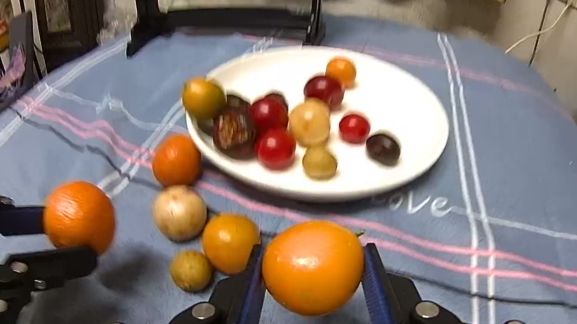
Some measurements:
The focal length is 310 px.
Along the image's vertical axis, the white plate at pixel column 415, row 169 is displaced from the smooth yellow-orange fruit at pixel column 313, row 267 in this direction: up.
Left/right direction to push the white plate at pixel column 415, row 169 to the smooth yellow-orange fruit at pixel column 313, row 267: left.
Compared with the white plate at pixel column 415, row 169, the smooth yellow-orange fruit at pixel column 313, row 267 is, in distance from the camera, closer.
